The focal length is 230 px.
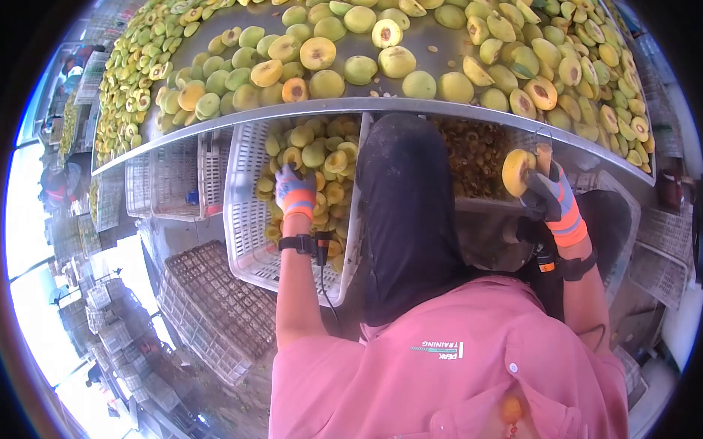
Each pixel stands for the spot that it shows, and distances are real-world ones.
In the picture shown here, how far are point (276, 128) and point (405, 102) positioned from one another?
0.486m

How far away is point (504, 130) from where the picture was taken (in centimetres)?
61.5

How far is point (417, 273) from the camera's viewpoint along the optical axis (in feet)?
1.041

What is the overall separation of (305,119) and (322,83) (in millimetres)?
326

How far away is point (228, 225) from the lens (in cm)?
58.9

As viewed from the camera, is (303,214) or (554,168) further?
(303,214)

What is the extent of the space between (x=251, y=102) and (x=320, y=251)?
0.331 metres

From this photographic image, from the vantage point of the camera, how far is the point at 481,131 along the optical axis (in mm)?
638

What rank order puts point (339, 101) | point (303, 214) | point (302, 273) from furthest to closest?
1. point (303, 214)
2. point (302, 273)
3. point (339, 101)

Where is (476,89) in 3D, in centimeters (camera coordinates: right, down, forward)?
(21.1, -22.8, 30.9)

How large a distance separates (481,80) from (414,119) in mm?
154

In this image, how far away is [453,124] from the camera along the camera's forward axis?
652mm

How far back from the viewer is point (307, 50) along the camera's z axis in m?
0.318

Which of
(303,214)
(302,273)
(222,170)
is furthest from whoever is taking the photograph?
(222,170)

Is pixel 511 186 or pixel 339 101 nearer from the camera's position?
pixel 511 186

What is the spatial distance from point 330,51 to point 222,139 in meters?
0.580

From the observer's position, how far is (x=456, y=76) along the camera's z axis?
29.1 cm

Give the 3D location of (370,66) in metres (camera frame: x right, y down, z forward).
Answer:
(0.028, -0.252, 0.319)

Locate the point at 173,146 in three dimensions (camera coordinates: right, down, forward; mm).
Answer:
(-800, -339, 770)

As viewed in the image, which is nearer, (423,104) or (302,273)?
(423,104)

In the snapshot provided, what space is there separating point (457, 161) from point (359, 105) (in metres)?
0.500

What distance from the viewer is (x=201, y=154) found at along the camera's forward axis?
0.602 m

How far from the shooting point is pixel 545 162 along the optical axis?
8.28 inches
